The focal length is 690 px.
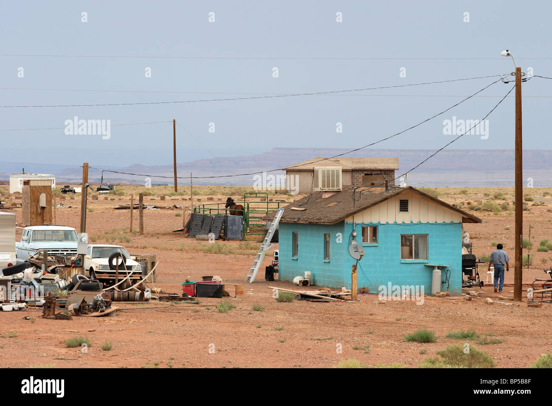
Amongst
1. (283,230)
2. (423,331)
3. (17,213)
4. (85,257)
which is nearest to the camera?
(423,331)

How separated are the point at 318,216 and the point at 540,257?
694 inches

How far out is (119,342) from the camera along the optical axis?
14414 millimetres

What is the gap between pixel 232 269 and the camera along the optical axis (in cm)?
3209

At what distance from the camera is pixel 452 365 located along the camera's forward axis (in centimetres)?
1240

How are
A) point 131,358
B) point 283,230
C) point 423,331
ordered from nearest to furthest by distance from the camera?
1. point 131,358
2. point 423,331
3. point 283,230

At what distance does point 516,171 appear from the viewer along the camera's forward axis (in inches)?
854

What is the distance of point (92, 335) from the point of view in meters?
15.1

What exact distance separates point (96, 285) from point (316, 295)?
23.0 feet

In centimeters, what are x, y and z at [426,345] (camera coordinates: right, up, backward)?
(324, -308, -1484)

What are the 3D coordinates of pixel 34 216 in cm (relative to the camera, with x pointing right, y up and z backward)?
(-1110, -63, -3166)

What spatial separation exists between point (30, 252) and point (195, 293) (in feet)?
25.8

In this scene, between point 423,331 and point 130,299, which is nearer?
point 423,331

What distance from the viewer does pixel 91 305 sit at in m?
18.2

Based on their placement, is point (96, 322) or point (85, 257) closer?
point (96, 322)

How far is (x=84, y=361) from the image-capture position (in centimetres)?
1221

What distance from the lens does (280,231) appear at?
28.8 meters

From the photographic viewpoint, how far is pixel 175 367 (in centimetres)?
1197

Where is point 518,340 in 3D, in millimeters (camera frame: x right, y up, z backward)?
(5521, -3131, -15695)

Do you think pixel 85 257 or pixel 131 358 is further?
pixel 85 257

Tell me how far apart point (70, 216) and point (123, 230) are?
1099 centimetres

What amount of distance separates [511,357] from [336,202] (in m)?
14.3
